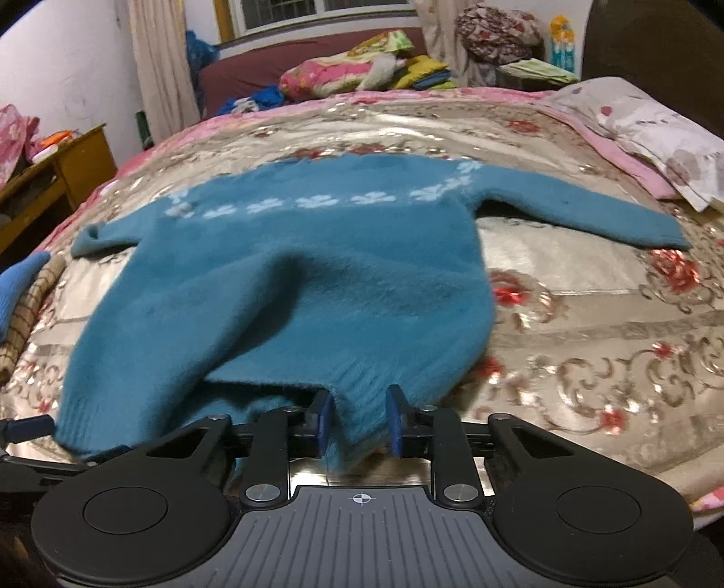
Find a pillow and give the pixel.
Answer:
(656, 136)

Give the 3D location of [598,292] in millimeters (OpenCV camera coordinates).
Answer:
(226, -21, 267)

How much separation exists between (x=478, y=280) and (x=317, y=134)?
0.620 m

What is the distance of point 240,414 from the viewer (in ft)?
0.686

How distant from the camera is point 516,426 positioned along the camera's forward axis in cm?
8.1

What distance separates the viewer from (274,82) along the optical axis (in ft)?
5.796

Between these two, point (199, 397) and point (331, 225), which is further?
point (331, 225)

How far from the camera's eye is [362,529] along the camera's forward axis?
0.048 m

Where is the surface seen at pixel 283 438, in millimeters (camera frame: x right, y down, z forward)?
(-19, 31, 78)

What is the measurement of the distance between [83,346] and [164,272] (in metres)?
0.130

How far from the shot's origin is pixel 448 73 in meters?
1.496

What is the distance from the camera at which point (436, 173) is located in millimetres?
438

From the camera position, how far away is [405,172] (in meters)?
0.452

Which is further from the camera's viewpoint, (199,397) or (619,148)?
(619,148)

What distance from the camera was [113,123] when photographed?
1.584 m

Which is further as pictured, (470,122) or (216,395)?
(470,122)

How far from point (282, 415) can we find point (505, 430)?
0.200ft

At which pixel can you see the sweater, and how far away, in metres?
[316,289], 0.269 metres

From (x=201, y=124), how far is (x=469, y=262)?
1484 millimetres
